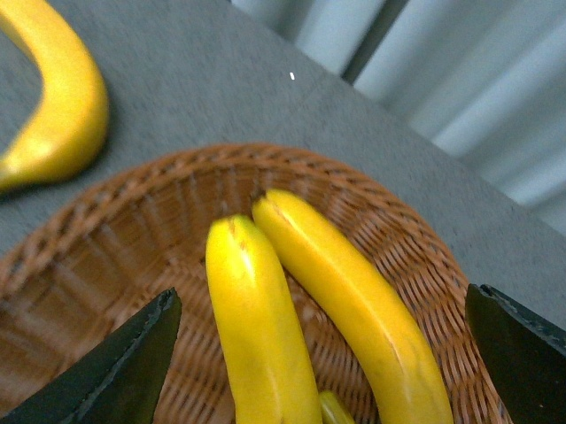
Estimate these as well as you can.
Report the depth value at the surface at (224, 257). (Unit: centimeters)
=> roughly 16.5 centimetres
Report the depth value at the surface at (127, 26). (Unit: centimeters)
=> roughly 32.9 centimetres
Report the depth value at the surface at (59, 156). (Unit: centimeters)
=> roughly 21.4 centimetres
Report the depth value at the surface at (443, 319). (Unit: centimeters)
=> roughly 22.9 centimetres
